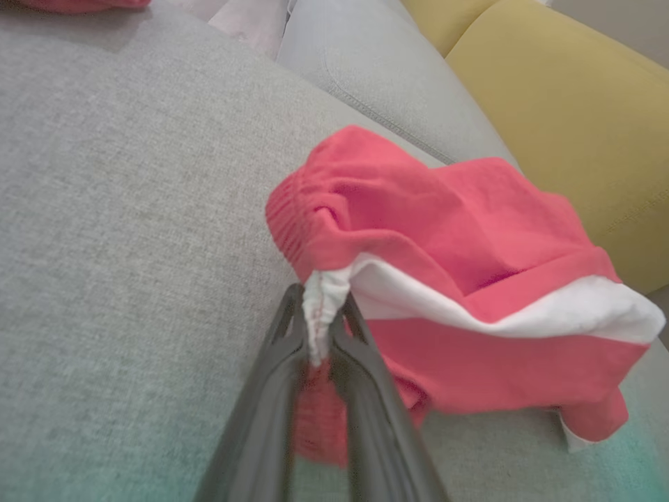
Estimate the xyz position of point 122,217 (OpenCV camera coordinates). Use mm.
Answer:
(-80, -13, 124)

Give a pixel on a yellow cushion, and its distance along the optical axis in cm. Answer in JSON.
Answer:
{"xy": [602, 125], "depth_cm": 74.4}

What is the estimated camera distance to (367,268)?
9.6 cm

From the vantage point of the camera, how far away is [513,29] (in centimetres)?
115.7

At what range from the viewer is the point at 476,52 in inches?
50.74

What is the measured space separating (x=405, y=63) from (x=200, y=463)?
0.798 m

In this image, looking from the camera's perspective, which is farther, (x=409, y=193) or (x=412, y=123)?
(x=412, y=123)

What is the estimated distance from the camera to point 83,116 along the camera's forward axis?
142 millimetres

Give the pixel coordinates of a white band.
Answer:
(577, 309)

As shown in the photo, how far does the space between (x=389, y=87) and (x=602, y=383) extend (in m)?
0.540

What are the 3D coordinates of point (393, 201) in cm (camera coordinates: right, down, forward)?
(1.9, -1.6, 11.3)

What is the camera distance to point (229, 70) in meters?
0.243

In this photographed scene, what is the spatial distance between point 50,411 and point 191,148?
4.90 inches

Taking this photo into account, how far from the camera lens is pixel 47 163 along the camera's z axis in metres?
0.120

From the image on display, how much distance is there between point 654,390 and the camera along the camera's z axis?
1.075 ft

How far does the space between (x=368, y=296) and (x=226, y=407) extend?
0.059 metres

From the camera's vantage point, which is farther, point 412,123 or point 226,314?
point 412,123

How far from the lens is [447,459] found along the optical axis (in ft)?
0.470

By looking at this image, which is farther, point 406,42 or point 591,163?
point 406,42
